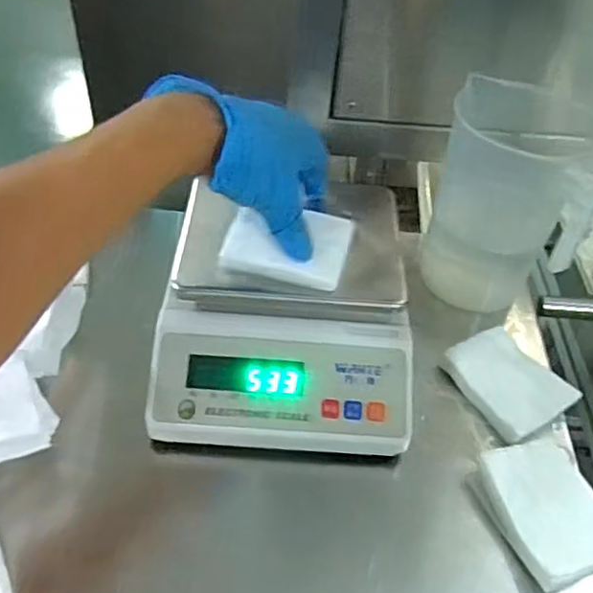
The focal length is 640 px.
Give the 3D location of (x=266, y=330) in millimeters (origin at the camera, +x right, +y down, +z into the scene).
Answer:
(-22, 26, 485)

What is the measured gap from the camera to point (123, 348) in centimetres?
58.0

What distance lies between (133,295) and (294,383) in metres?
0.201

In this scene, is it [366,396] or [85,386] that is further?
[85,386]

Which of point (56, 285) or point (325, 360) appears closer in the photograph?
point (56, 285)

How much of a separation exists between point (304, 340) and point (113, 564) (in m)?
0.199

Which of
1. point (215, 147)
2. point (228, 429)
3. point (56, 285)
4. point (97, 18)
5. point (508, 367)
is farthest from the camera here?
point (97, 18)

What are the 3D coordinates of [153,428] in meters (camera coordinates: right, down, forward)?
(-0.101, 0.093, 0.455)

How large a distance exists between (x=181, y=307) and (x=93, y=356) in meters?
0.128

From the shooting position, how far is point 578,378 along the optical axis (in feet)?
2.159

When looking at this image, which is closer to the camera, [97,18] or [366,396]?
[366,396]

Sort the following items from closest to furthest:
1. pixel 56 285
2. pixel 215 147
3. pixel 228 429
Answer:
pixel 56 285, pixel 215 147, pixel 228 429

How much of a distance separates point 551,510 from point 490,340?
14.9 cm

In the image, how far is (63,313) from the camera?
485 millimetres

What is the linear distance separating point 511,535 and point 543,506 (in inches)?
1.28

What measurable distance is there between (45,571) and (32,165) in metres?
0.253

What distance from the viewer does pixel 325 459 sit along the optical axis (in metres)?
0.488

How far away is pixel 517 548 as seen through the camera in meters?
0.425

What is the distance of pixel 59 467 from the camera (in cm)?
48.2

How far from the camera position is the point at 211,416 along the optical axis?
0.458 meters

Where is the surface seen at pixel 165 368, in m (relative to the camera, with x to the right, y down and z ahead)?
(-0.094, 0.051, 0.461)

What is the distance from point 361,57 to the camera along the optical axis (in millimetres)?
1349

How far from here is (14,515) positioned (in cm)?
43.9
